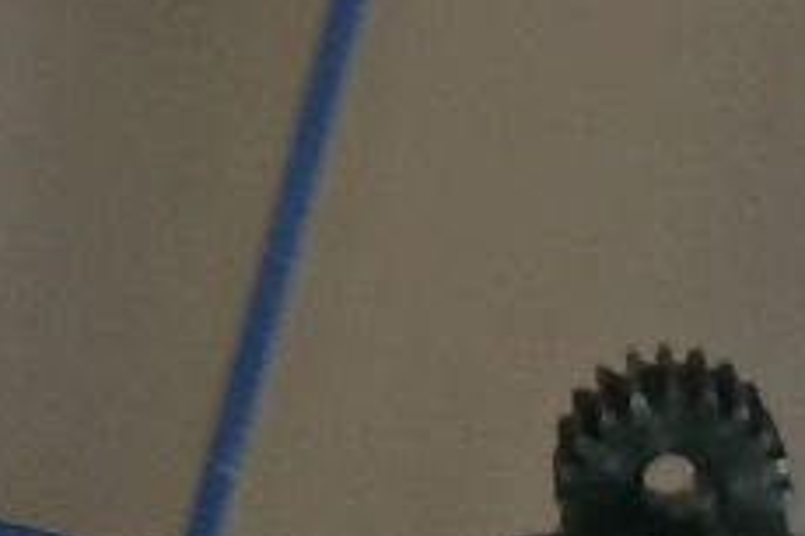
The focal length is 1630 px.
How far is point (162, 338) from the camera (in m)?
0.462
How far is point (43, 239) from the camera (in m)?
0.456
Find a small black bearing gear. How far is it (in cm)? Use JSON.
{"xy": [670, 457], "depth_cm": 15.4}
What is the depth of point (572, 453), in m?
0.155
